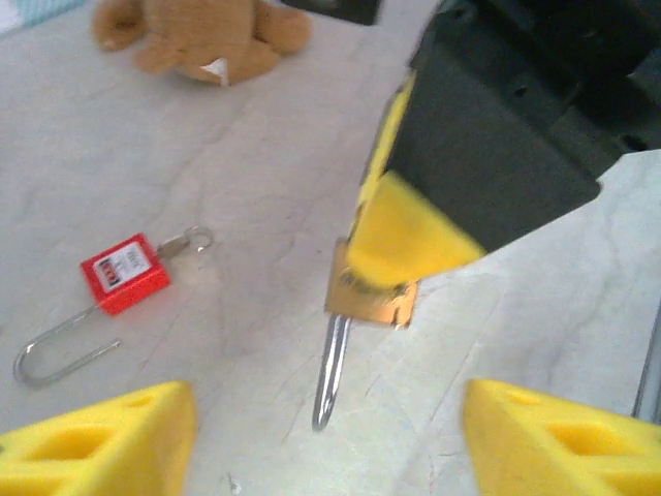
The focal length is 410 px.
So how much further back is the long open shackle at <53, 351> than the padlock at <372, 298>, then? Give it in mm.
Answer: 120
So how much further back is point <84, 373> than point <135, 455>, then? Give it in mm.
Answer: 181
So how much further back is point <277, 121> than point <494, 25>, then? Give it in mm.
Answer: 284
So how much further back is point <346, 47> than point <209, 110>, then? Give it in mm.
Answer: 67
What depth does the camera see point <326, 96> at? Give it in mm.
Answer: 411
